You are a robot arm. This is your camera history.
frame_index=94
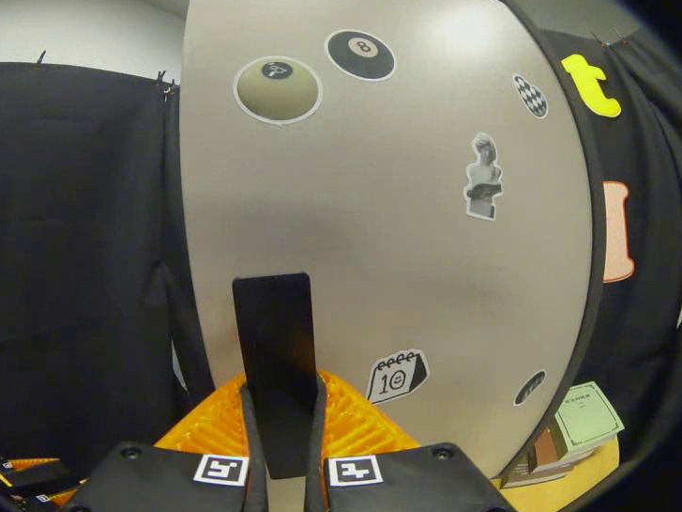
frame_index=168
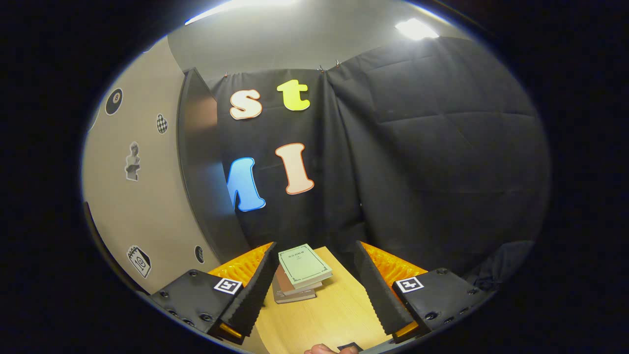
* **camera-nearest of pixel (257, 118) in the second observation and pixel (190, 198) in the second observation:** Pixel (190, 198) in the second observation.
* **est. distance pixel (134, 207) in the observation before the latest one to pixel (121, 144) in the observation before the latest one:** 0.33 metres.
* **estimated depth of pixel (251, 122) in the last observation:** 0.74 metres.
